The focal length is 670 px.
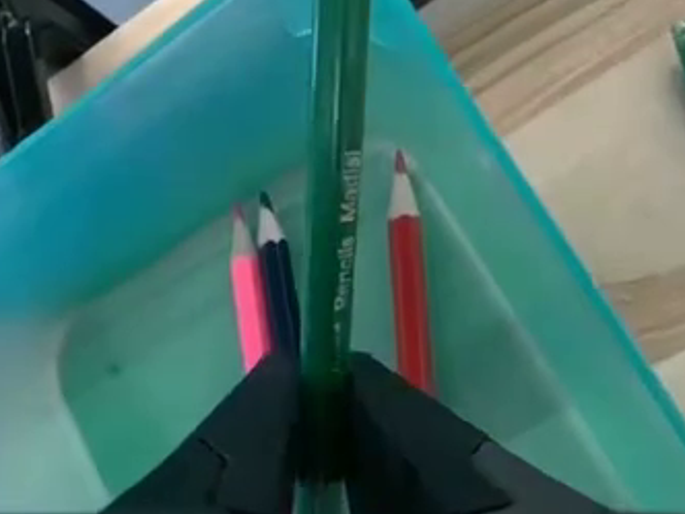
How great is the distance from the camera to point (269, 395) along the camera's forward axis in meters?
0.09

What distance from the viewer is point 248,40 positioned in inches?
4.62

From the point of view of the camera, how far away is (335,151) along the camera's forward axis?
0.09 meters

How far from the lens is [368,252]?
0.523 ft

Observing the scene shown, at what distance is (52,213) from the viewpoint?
134mm

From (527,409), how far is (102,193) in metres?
0.10

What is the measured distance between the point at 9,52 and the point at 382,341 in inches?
4.31

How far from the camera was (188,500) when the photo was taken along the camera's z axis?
0.06m

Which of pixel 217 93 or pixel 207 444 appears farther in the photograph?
pixel 217 93

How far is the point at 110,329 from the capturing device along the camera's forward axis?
0.17m

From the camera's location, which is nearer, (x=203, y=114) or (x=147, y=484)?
(x=147, y=484)

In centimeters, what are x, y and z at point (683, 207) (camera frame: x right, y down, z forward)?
(7.1, -1.0, 14.9)

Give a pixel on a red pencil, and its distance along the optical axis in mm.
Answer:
[405, 275], 154 mm

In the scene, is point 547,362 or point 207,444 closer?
point 207,444

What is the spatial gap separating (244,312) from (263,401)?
0.08 meters

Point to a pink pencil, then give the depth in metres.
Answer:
(252, 308), 0.157 metres

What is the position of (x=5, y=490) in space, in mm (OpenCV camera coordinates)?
(-84, 58, 156)

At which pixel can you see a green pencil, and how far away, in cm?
(335,184), 8.6 cm

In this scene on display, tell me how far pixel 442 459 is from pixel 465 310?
3.40 inches

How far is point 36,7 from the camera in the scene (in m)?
0.16
